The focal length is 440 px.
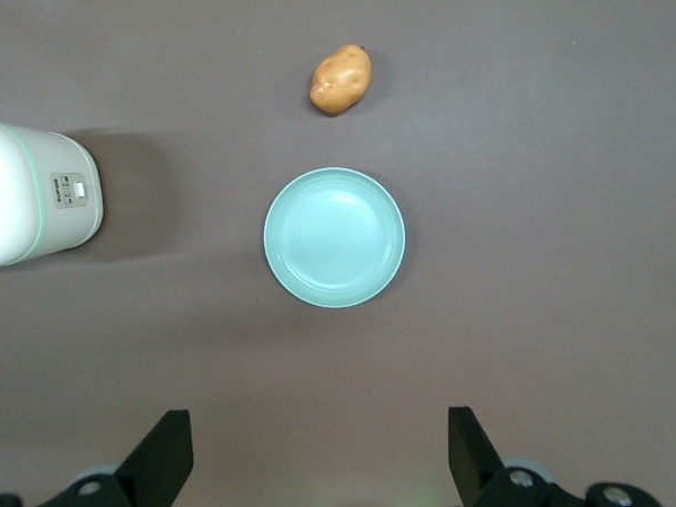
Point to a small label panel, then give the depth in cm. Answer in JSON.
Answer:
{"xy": [75, 190], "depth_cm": 55.4}

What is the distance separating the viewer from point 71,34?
1.975ft

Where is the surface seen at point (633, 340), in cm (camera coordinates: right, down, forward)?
(44.9, 13.2, 64.0)

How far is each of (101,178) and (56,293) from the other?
18.9 centimetres

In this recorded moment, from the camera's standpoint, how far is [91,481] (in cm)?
9.7

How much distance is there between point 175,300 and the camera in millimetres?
657

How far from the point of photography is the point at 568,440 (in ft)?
2.20

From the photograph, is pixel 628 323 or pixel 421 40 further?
pixel 628 323

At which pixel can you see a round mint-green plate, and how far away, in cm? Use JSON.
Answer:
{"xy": [333, 237], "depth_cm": 62.1}

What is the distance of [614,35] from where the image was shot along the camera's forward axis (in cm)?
57.3

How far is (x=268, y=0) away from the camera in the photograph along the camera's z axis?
1.917 ft

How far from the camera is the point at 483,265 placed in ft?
2.07

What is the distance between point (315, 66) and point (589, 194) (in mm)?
428

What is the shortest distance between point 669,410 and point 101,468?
0.91 metres

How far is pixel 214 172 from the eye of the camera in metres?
0.62

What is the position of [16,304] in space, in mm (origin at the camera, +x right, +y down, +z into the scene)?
(-487, 77, 668)

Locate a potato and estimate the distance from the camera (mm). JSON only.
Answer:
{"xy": [341, 80], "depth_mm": 548}

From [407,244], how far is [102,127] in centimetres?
46.5

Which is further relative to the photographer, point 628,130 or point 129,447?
point 129,447

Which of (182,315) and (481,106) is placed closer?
(481,106)
